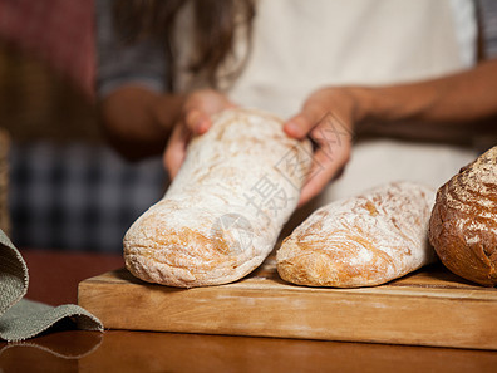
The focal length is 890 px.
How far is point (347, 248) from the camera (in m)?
0.85
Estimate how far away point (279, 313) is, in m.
0.82
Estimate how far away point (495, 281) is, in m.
0.84
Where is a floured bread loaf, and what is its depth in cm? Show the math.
Position in the image: (221, 205)
Edge pixels: (151, 280), (284, 135)
Size in pixels = sqrt((284 - 151)^2 + (280 - 135)^2) = 197 px
Real size ≈ 20.0 cm
Distance from the camera = focal length * real size / size in pixels = 890 * 20.0 / 197 = 90.4 cm
